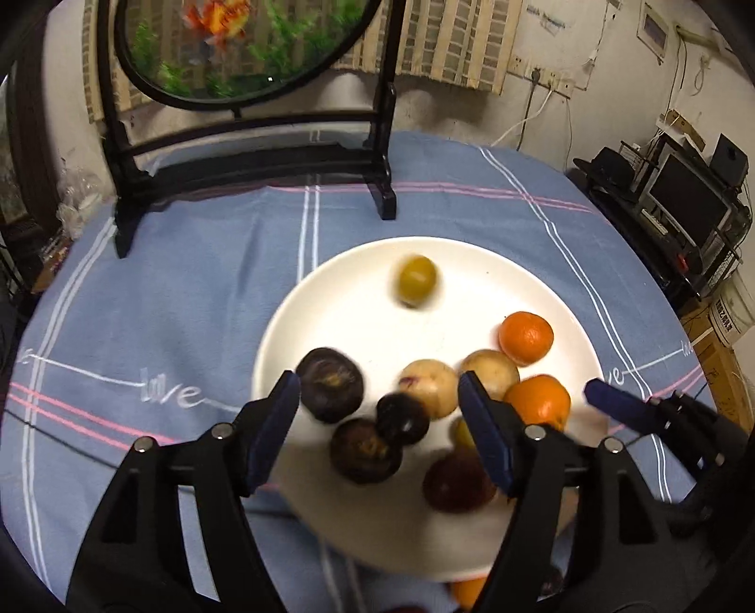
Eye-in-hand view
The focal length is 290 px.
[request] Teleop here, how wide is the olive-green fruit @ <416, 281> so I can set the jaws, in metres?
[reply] 0.031m
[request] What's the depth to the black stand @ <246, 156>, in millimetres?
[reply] 293mm
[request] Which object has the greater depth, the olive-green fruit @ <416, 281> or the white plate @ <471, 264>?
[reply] the white plate
